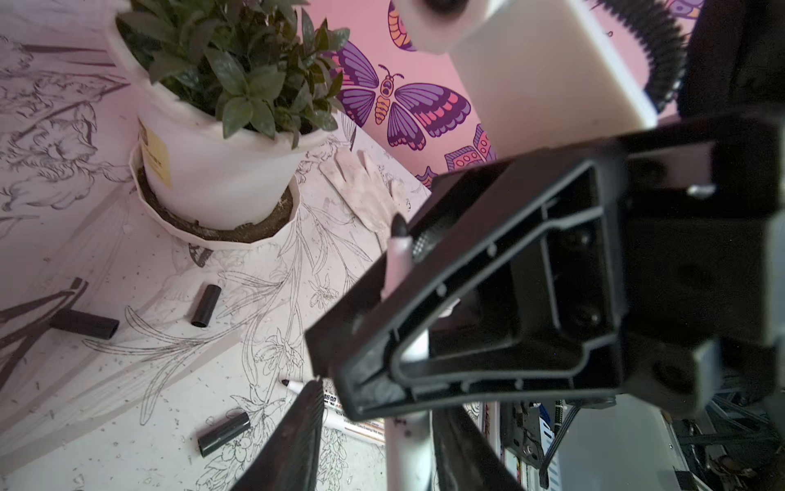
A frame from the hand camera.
### Exercise: find the lateral displacement from the fingertips to the pen seen at 399,259. Report lengths in m.
0.008 to the right

### In image space from the wrist cam, does the gripper go up or down toward the pen seen at 399,259?
up

### how far forward must the claw go to be level with the pen seen at 399,259
Report lengths in m. Leave out the unit.
0.011

